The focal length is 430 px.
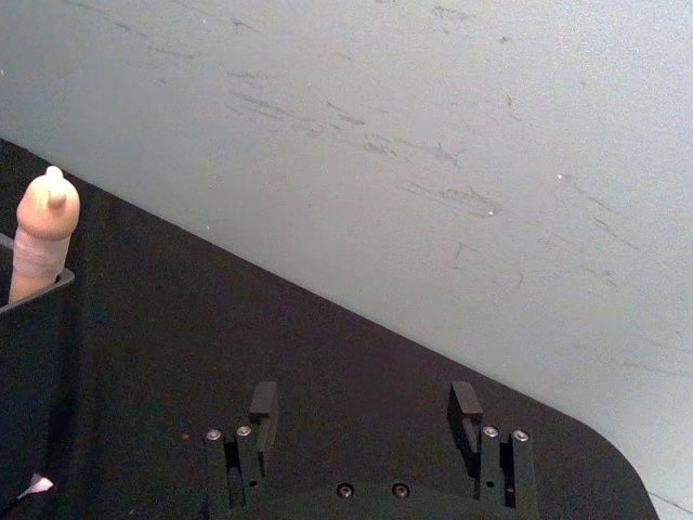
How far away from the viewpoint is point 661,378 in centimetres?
39.6

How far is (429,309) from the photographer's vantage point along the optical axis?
434 millimetres

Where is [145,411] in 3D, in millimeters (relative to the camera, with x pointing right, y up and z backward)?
(-127, -96, -270)

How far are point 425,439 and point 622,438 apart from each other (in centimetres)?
24.2

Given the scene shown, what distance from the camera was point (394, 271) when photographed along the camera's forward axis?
42.9 cm

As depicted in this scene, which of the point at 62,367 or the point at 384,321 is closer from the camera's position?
the point at 62,367

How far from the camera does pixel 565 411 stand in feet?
1.426

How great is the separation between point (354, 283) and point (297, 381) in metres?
0.141

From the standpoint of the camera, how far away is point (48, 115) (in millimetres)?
478

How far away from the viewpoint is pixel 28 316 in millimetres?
148

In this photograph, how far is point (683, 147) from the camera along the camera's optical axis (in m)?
0.326

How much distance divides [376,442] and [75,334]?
22.9 cm

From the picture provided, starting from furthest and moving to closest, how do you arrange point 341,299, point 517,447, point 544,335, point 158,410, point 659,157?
point 341,299 > point 544,335 > point 659,157 > point 158,410 > point 517,447

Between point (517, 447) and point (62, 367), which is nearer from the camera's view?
point (517, 447)

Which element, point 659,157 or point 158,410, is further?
point 659,157

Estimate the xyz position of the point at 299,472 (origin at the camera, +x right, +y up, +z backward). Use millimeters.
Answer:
(-29, -136, -271)

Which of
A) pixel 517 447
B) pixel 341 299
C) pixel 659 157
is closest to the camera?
pixel 517 447

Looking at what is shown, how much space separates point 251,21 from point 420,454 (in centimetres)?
39.2

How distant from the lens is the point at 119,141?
18.28 inches

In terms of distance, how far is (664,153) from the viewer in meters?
0.331

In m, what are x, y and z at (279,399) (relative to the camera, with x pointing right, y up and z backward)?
(-0.047, -0.102, -0.314)

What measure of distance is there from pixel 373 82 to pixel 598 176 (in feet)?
0.672

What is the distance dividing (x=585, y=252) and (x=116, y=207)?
467 mm
